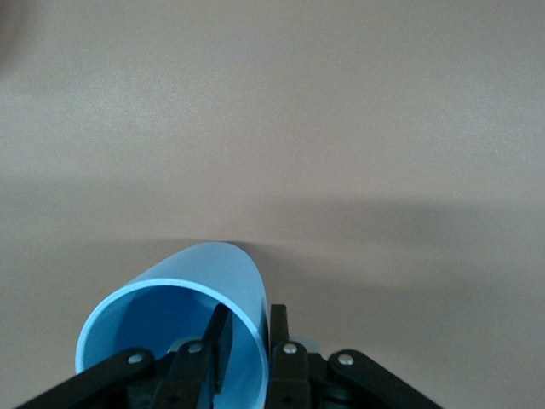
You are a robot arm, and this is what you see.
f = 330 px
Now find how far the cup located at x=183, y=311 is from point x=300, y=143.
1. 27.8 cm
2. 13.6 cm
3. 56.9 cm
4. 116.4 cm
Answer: 2
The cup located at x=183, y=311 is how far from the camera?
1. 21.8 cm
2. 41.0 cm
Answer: 1
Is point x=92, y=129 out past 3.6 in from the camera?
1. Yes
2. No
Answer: 1
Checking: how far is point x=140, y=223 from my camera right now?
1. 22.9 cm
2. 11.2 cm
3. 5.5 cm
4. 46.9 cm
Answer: 1
